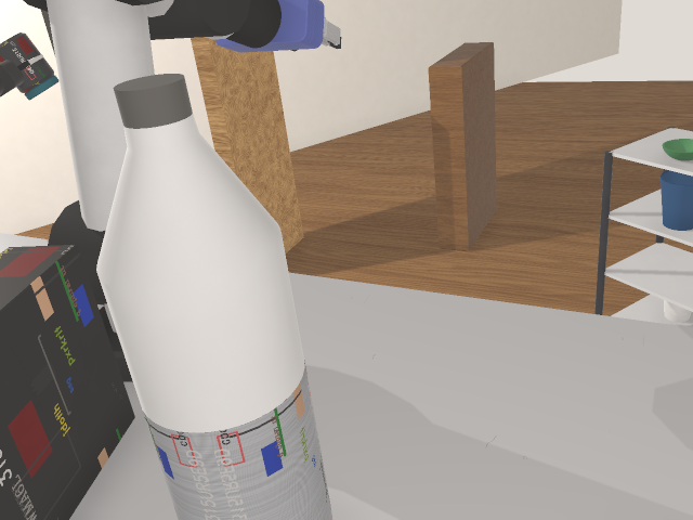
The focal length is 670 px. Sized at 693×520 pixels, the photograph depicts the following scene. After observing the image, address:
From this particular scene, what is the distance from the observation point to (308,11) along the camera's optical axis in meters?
0.769

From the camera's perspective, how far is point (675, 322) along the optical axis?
1.488 metres

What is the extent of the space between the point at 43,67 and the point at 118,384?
0.953 metres

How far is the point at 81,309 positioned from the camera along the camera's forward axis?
19.93 inches

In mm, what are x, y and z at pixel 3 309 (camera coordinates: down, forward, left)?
(31, 424, 218)

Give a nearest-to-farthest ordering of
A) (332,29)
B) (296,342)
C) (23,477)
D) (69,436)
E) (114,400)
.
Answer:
1. (296,342)
2. (23,477)
3. (69,436)
4. (114,400)
5. (332,29)

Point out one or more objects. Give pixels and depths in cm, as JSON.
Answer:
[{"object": "bottle", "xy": [208, 321], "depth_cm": 29.0}, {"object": "jar", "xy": [33, 74], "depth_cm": 126.8}]

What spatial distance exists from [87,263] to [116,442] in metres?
0.160

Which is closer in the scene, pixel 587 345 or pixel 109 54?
pixel 109 54

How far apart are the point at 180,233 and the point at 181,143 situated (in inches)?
1.52

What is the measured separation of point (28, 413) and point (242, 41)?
0.490 metres

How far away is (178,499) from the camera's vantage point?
0.352 m

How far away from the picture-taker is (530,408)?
1.740ft

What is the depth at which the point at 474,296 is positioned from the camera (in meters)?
2.218

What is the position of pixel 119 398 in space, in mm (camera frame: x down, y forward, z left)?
(115, 555, 189)

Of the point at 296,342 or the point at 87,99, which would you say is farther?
the point at 87,99

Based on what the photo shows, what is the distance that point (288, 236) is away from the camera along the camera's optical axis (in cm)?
267.3

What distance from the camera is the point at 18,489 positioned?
43.2 cm
